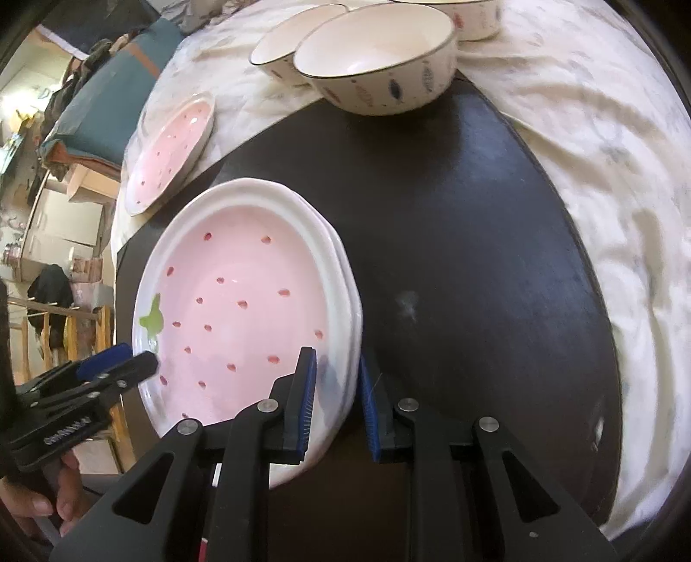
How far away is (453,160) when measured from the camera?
5.50 inches

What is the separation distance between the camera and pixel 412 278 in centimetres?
14.0

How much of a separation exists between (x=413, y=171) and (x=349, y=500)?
21.4cm

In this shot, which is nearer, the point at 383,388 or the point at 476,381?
the point at 383,388

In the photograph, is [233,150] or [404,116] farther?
[233,150]

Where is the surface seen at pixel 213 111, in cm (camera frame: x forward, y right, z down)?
(25.5, -15.3, -22.2)

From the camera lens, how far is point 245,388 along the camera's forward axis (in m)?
0.15

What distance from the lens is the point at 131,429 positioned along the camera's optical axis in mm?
246

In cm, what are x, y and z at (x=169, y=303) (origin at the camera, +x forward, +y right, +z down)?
(18.6, -13.4, 1.3)

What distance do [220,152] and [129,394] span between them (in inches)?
12.60

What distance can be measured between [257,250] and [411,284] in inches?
3.80

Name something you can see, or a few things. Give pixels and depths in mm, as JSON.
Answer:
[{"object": "top plate", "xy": [242, 311], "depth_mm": 163}]

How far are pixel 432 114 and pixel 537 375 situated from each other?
0.583 ft

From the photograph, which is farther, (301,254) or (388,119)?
(388,119)

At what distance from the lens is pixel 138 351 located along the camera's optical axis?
0.18 metres

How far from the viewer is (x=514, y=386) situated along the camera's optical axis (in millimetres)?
107

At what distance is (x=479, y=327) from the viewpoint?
0.12 m

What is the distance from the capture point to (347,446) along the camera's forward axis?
140mm
